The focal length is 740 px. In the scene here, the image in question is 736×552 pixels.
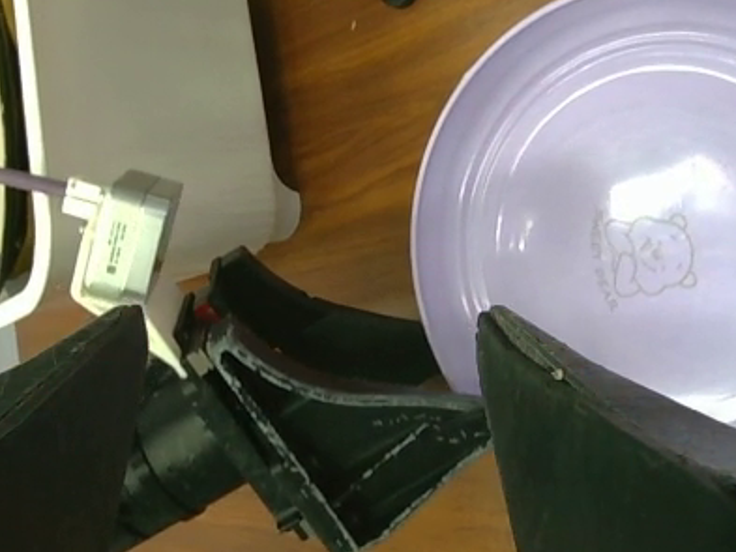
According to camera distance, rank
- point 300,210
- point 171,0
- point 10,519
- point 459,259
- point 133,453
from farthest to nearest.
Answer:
point 300,210 > point 171,0 > point 459,259 > point 133,453 > point 10,519

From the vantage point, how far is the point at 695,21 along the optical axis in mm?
260

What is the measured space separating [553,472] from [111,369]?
0.07 meters

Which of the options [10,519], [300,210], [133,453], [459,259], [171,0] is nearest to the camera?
[10,519]

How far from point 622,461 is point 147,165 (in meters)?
0.32

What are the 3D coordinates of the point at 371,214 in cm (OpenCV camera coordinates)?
(0.1, -3.4, 40.5)

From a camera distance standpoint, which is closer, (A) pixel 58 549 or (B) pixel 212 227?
(A) pixel 58 549

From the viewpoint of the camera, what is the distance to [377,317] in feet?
1.15

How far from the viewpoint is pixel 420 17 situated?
0.37 meters

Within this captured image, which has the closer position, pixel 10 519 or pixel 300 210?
pixel 10 519

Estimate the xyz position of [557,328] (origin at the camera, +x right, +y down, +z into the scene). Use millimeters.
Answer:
(80, 22, 322)

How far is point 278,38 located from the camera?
0.45 metres

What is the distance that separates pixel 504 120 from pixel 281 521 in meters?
0.19

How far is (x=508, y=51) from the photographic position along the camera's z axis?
11.89 inches

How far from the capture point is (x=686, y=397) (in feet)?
0.94

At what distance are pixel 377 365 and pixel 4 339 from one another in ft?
2.27

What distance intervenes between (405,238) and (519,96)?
0.340 ft

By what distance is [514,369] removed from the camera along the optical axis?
0.12m

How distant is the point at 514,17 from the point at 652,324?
14.5cm

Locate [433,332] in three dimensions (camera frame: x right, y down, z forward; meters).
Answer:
(0.029, 0.025, 0.342)

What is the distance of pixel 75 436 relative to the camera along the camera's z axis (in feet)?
0.34

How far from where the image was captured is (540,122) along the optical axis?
31.6 cm

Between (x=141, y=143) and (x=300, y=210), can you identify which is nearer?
(x=141, y=143)
